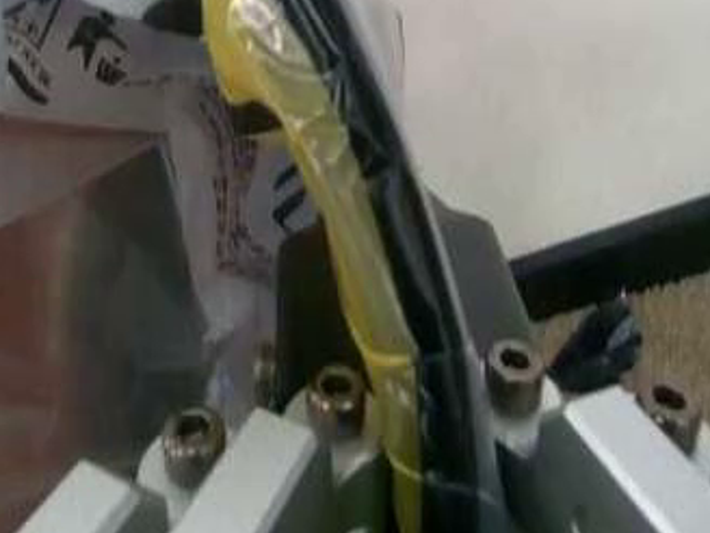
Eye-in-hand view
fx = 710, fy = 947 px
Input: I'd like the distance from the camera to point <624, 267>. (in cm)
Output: 49.4 cm
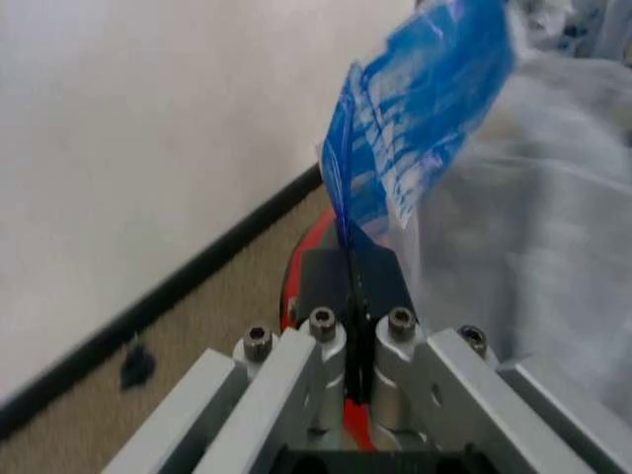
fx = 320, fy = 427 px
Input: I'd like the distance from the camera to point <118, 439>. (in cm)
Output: 43.4 cm
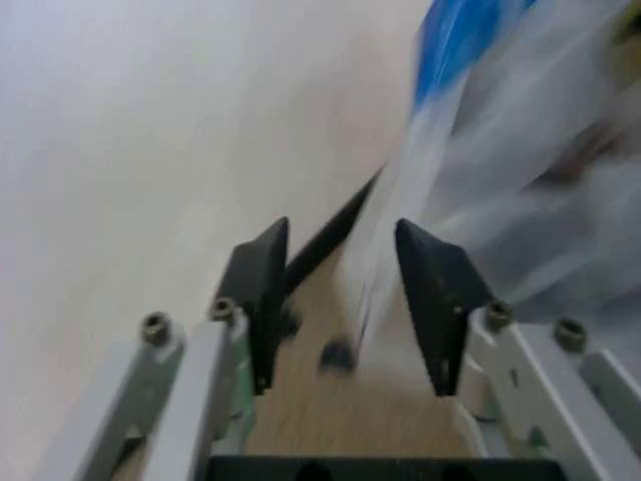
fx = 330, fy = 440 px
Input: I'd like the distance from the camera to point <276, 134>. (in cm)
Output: 46.6 cm
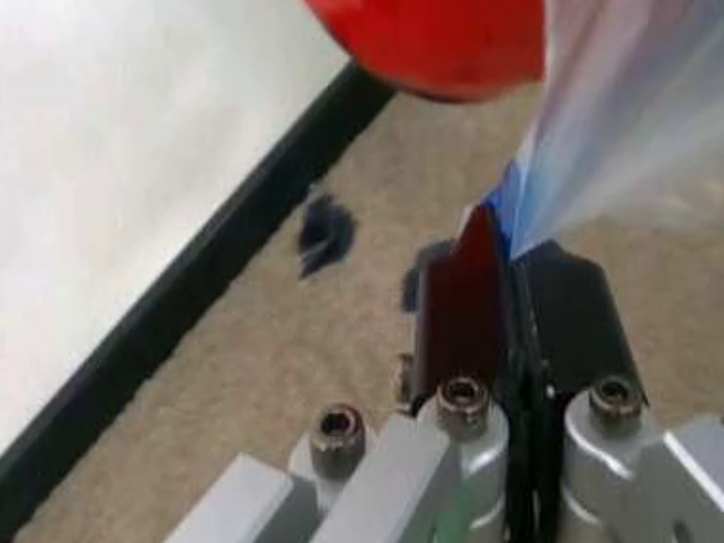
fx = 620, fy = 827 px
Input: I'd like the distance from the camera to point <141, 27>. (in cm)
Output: 40.2 cm
